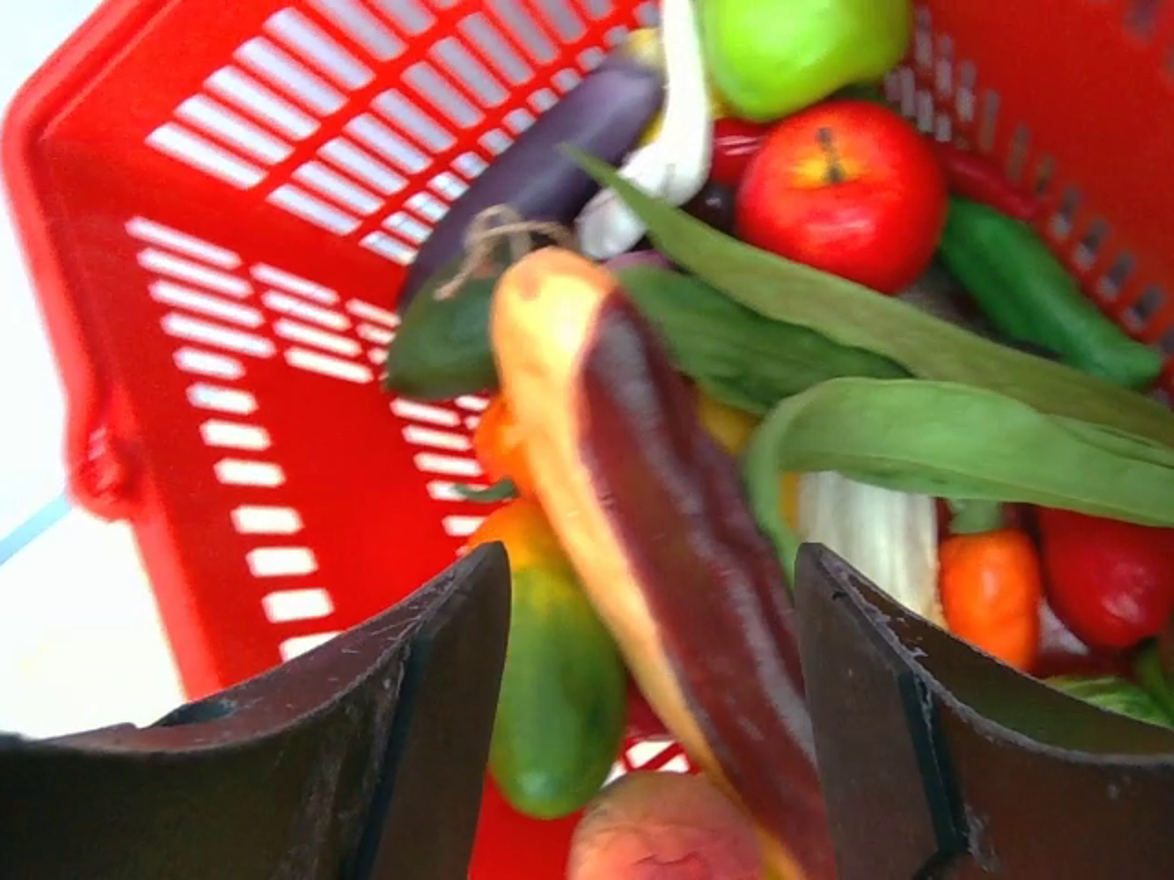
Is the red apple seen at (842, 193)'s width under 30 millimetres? No.
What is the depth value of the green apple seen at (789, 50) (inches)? Its depth is about 10.9 inches.
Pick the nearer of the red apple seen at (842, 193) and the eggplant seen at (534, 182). The red apple is the nearer one.
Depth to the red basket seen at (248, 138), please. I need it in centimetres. 31.1 centimetres, roughly.
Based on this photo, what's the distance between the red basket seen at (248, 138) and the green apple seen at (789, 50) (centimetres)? 21.2 centimetres
